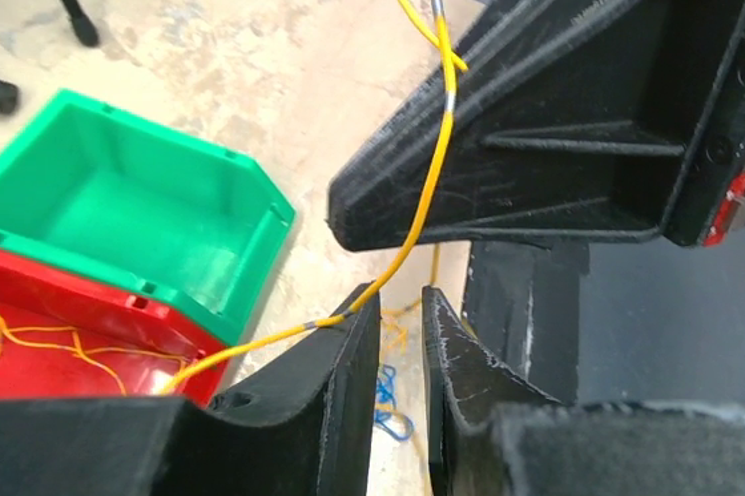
To reach the adjoining green bin at (131, 204), the hand has to go left.
For alignment with the red plastic bin at (36, 294), the direction of travel is left.
The red plastic bin at (36, 294) sits 31.4 cm from the camera.
In the pointing direction, the distance still to close between the jaws and the adjoining green bin at (131, 204) is 19.8 cm.
